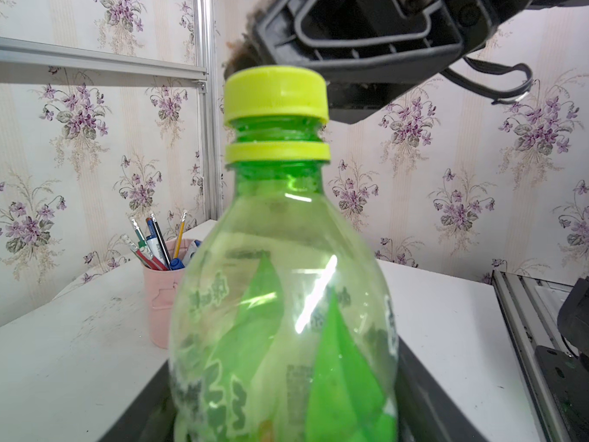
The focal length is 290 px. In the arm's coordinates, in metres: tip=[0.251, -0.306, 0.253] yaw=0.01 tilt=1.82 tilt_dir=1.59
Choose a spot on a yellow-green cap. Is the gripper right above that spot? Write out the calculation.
Yellow-green cap: at (275, 95)
Going straight down, the gripper lands at: (293, 346)
Error right in the image ≈ -0.006 m
Error up in the image ≈ -0.007 m, ignoring height (the point only appears above the landing spot because of the viewpoint)
Image right, in the arm's axes = (cos(yaw), sin(yaw)) = (cos(0.01), sin(0.01)) = (1.000, 0.010)
Image up, in the arm's axes = (-sin(yaw), cos(yaw)) = (-0.010, 1.000)
Move = error right · image right + error up · image up = -0.006 · (1.000, 0.010) + (-0.007) · (-0.010, 1.000) = (-0.006, -0.007) m
New position = tip + move = (0.251, -0.306) + (-0.006, -0.007) = (0.245, -0.313) m
Distance to move = √((-0.006)² + (-0.007)²) = 0.009 m
Lined up (within 0.02 m)? 0.009 < 0.02, so yes
